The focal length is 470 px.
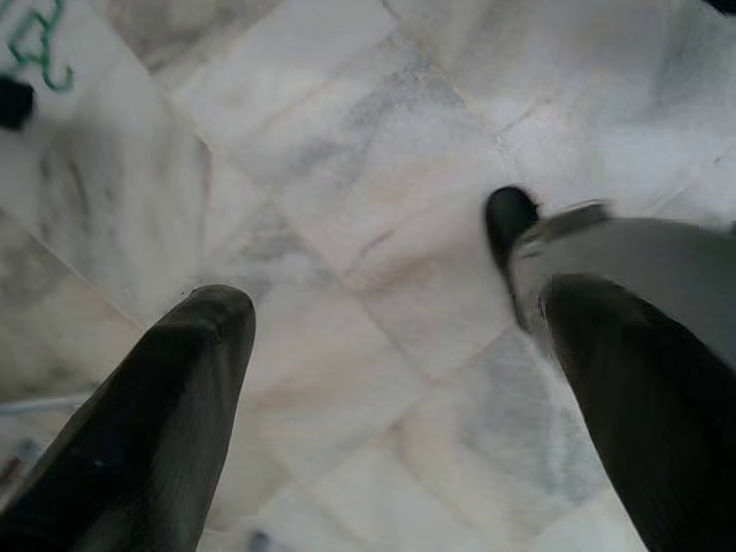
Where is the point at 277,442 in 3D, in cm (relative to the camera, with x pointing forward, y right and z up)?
(72.0, -15.0, -25.8)

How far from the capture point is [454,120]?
1.964 ft

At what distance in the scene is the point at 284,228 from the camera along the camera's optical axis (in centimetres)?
66.1

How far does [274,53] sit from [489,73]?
0.285m

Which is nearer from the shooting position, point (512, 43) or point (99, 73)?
point (512, 43)

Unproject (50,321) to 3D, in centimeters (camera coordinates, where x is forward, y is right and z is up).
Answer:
(81.8, -57.3, -8.2)

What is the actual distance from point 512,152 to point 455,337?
0.836ft

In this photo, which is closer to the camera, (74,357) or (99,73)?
(99,73)

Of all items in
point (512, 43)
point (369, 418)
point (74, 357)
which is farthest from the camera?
point (74, 357)

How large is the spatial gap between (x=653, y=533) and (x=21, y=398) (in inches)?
42.25

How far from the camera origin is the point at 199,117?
0.662 meters

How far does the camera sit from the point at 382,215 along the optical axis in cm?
63.3

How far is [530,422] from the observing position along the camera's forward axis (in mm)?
651

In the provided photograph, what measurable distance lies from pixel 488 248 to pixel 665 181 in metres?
0.234

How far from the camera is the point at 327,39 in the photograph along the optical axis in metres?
0.611

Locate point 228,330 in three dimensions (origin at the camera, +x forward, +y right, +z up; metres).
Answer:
(0.083, -0.026, -0.010)

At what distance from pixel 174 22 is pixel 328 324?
476 millimetres

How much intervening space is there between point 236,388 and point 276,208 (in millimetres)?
589

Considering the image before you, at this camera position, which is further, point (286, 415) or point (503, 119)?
point (286, 415)

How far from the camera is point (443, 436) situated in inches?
26.42

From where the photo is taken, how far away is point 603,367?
81 mm

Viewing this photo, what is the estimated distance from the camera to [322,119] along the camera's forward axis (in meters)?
0.628

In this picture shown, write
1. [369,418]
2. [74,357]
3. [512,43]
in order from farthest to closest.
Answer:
[74,357]
[369,418]
[512,43]
